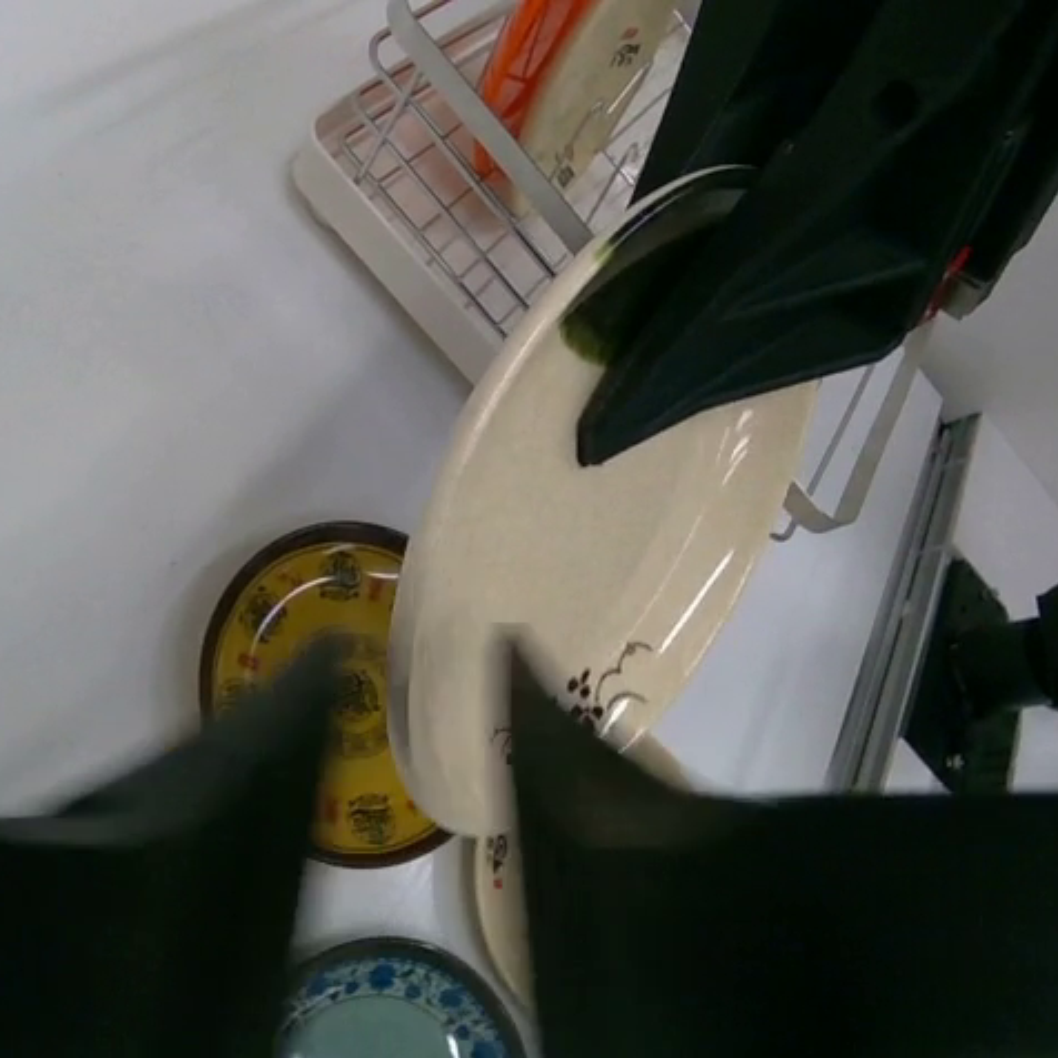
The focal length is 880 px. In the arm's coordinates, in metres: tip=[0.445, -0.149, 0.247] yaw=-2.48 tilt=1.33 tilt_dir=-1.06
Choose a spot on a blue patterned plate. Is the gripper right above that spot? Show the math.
Blue patterned plate: at (376, 1001)
Going straight down, the gripper lands at: (396, 647)
Gap right in the picture ≈ 0.110 m (as if seen from straight overhead; perspective puts the point's pixel left of the landing spot)
Gap up in the picture ≈ -0.077 m
Picture right, in the arm's axes = (cos(yaw), sin(yaw)) = (cos(-2.48), sin(-2.48)) = (-0.789, -0.614)
Picture up, in the arm's axes = (-sin(yaw), cos(yaw)) = (0.614, -0.789)
Move = gap right × picture right + gap up × picture up = 0.110 × (-0.789, -0.614) + (-0.077) × (0.614, -0.789) = (-0.134, -0.007) m
Target = tip + move = (0.445, -0.149) + (-0.134, -0.007) = (0.311, -0.156) m
Distance to move = √((-0.134)² + (-0.007)²) = 0.134 m
Lined up (within 0.02 m)? 0.134 ≥ 0.02, so no
